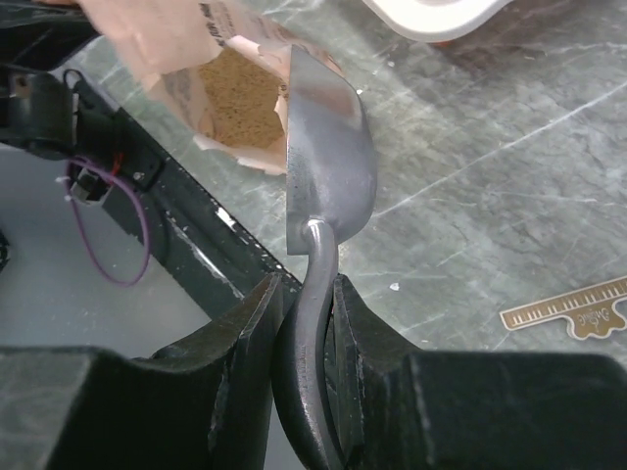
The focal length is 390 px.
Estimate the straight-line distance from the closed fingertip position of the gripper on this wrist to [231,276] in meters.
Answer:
0.353

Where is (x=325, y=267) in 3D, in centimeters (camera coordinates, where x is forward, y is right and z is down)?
(13.6, 0.2, 1.2)

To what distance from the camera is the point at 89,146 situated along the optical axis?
487 mm

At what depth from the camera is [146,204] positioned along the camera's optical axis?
52.2 centimetres

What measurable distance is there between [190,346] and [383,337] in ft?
0.134

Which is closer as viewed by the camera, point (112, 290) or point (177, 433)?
point (177, 433)

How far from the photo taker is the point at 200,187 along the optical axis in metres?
0.500

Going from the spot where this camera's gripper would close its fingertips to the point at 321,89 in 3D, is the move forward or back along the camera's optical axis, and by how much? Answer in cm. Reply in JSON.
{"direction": "forward", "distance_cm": 1.9}

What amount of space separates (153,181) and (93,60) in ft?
0.709

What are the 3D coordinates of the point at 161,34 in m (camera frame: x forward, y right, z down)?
(0.228, -0.095, -0.119)

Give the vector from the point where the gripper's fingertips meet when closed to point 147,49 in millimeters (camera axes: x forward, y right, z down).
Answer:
(71, -95, -125)

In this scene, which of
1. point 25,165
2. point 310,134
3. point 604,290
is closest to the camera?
point 310,134

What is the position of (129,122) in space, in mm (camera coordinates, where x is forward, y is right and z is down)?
(532, -266, -154)

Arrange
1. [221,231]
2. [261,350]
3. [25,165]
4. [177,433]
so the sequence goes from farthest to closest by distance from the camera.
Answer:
[25,165] > [221,231] > [261,350] > [177,433]

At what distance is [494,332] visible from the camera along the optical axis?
1.280 feet

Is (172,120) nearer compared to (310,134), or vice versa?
(310,134)

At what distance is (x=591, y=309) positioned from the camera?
353 millimetres

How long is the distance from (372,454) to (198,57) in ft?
0.827

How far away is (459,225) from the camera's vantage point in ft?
1.312

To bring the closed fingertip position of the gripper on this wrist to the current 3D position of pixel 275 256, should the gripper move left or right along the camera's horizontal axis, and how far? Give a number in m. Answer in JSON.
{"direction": "left", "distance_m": 0.049}

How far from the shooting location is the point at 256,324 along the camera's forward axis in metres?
0.093

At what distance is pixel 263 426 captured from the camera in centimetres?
10.6

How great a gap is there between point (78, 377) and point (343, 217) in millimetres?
132

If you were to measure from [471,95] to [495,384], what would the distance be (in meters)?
0.419

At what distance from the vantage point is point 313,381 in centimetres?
10.7

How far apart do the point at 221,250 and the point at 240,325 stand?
0.412 m

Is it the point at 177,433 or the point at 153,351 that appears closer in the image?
the point at 177,433
